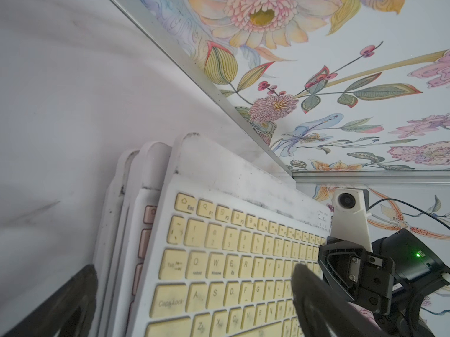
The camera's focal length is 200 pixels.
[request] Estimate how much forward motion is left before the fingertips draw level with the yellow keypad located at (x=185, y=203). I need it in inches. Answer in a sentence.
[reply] The forward offset of the yellow keypad located at (x=185, y=203) from the gripper's fingertips along the gripper's axis is 1.0 in.
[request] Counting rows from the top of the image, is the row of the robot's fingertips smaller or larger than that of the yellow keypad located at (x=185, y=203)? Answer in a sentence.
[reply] The row number is larger for the robot's fingertips.
